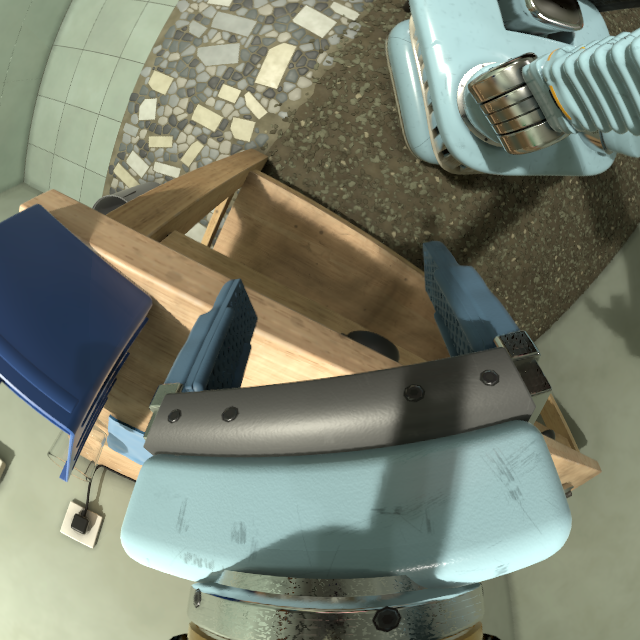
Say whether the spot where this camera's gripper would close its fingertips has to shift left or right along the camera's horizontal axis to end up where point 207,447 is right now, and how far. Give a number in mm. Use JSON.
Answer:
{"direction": "left", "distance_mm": 33}

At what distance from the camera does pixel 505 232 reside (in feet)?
3.338

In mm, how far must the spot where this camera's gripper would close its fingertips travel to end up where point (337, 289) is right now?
791

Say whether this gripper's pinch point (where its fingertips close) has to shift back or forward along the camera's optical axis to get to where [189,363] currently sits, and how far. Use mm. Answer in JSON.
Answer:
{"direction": "back", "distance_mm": 51}

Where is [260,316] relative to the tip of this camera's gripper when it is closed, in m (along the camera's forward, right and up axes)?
(0.084, -0.056, -0.017)

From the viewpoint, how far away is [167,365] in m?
0.253

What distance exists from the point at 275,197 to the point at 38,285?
0.709 m

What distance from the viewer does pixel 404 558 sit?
33mm

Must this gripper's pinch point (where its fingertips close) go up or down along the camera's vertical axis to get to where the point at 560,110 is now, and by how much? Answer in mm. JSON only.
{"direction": "up", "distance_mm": 183}

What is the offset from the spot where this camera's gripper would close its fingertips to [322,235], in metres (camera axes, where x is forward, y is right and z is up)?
(0.674, 0.000, 0.225)

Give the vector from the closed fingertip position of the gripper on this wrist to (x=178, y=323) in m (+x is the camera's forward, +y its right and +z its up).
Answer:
(0.069, -0.123, -0.023)

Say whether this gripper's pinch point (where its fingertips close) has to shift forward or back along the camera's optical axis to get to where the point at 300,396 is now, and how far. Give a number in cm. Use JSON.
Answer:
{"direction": "back", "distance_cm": 8.6}

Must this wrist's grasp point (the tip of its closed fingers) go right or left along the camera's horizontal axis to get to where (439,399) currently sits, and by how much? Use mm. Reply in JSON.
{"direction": "right", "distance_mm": 18}

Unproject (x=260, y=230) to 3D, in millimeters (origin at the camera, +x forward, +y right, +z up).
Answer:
(820, -174, 262)

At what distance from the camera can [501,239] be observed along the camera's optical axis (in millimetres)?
1035

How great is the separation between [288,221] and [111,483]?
834 mm

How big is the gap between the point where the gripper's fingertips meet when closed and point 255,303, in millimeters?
111

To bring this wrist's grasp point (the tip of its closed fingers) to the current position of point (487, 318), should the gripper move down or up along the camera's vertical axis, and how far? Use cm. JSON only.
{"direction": "down", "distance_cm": 1.9}

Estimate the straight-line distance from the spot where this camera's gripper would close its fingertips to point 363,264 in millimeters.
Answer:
753

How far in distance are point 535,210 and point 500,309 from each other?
4.190 feet
